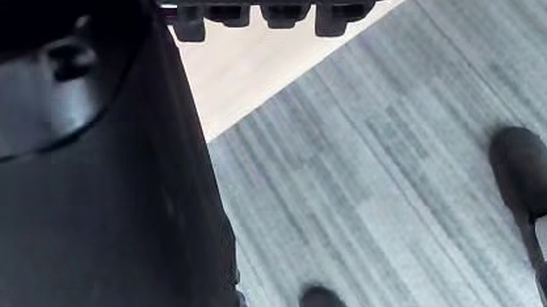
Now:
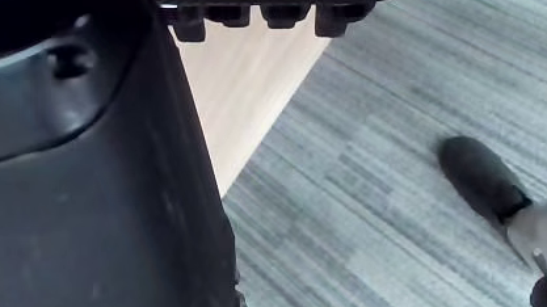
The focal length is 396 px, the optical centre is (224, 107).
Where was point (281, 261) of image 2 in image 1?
[294, 183]
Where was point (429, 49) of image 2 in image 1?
[529, 28]
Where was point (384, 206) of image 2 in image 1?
[414, 168]
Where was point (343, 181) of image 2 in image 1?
[381, 132]
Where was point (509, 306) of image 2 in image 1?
[500, 296]
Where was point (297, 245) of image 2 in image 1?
[314, 174]
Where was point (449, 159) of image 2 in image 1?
[500, 147]
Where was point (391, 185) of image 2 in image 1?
[429, 151]
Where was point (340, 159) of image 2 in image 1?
[387, 110]
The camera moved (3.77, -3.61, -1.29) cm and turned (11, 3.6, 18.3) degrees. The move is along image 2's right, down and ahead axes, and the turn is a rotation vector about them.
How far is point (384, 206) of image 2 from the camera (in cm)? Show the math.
Match in image 1: (414, 168)
Lens distortion: small
Corrected for the turn = (414, 168) rotated by (-11, -3.6, -18.3) degrees = (412, 184)
Disparity in x = 412 - 384 = 28 px
Pixels from centre = 412 - 224 = 188 px
Depth = (focal length * move right - pixels from centre * move ahead) / disparity = (396 * 3.77 - 188 * (-1.29)) / 28 = (1492.92 - (-242.52)) / 28 = 1735.44 / 28 = 62.0 cm
